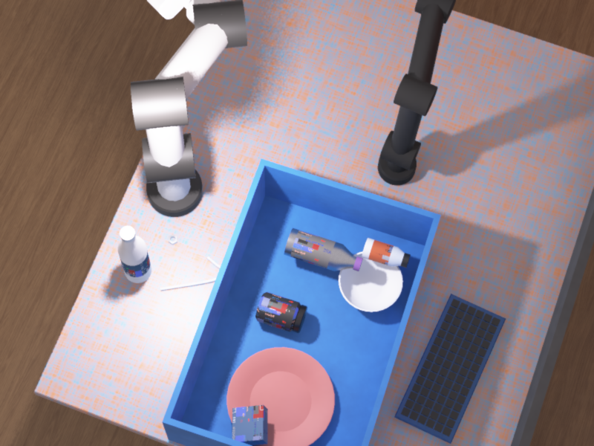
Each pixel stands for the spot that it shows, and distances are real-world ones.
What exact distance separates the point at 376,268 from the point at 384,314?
0.10 metres

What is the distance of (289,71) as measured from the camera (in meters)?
3.09

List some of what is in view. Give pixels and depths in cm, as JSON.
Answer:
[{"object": "bottle", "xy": [384, 253], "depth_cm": 283.1}, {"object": "keyboard", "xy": [450, 369], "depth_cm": 282.3}]

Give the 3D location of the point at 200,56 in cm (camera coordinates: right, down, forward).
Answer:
(-19.3, -33.0, 263.0)

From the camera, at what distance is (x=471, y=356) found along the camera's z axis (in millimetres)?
2830

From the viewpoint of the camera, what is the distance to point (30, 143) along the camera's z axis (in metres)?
3.82

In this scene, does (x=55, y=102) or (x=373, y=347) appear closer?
(x=373, y=347)

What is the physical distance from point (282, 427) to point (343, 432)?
0.13 m

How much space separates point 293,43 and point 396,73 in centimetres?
25.3

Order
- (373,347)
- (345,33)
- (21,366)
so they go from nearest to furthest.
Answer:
(373,347)
(345,33)
(21,366)

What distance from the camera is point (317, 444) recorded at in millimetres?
2770

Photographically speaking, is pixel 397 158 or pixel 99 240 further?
pixel 99 240

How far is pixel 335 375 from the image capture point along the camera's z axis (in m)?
2.82

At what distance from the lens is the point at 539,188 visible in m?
2.99

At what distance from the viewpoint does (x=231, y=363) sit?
2831 mm

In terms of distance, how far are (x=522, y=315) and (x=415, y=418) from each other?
335 mm

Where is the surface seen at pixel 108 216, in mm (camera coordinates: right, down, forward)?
(-532, -18, 3742)

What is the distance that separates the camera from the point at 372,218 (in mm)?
2892
